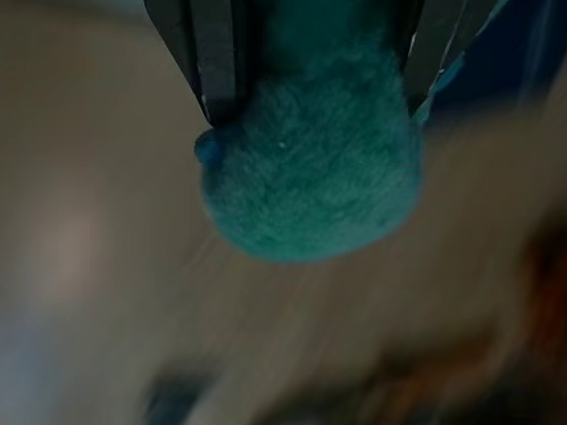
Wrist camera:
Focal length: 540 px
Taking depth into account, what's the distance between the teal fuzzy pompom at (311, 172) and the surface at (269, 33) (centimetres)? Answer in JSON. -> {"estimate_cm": 2.2}
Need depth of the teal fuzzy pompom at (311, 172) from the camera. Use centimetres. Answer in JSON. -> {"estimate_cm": 8.3}
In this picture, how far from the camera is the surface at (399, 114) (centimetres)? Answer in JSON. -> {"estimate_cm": 8.3}
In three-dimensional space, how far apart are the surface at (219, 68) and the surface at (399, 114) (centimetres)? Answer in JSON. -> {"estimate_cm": 2.8}
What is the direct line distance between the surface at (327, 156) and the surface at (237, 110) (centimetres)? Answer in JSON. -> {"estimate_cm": 1.7}
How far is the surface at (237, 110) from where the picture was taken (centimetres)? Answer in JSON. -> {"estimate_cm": 8.6}
